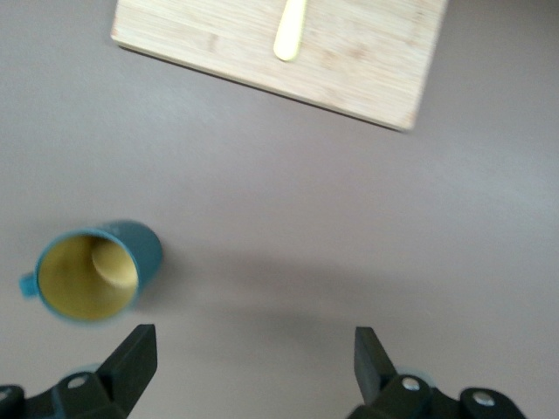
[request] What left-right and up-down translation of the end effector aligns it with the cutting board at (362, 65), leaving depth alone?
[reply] right 102 mm, then up 196 mm
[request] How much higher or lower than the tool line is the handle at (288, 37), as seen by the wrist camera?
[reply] up 219 mm
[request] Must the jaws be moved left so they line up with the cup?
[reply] yes
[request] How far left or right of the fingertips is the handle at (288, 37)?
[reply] right 20 mm
